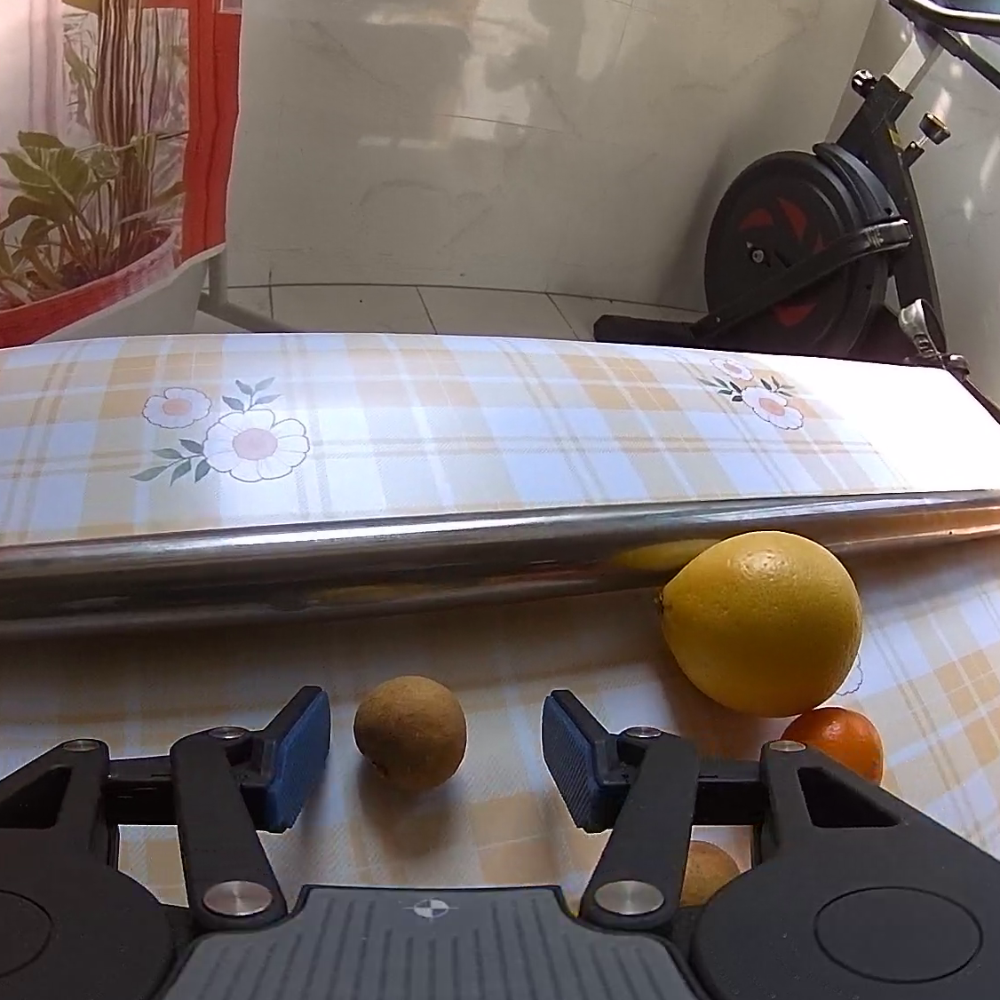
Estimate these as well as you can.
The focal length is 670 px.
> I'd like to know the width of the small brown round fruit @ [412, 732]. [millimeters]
26 millimeters.
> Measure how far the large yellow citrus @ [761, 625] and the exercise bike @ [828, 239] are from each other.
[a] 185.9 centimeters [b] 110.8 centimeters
[b] 110.8 centimeters
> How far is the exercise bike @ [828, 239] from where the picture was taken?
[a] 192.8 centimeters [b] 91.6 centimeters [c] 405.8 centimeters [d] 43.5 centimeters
[b] 91.6 centimeters
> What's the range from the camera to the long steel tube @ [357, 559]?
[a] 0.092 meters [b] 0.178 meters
[b] 0.178 meters
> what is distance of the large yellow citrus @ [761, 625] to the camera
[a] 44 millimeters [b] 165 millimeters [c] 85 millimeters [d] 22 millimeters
[b] 165 millimeters
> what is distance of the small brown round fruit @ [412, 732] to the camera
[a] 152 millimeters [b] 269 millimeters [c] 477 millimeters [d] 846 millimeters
[a] 152 millimeters
